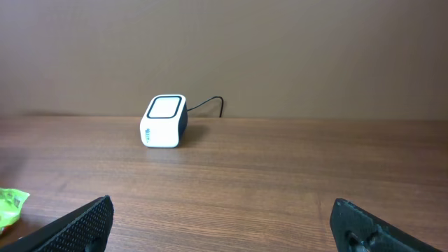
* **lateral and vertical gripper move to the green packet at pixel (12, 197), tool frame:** 0.297 m left; 0.153 m down
